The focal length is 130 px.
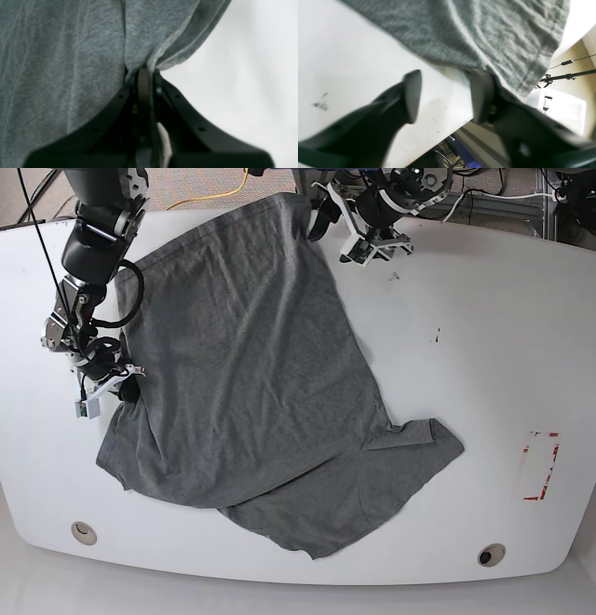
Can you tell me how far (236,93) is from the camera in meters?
0.169

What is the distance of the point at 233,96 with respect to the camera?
169 millimetres

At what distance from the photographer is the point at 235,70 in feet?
0.554

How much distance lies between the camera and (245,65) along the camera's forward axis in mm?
168

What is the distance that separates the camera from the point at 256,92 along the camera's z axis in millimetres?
168

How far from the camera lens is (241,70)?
169mm

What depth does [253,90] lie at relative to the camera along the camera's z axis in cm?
16.8
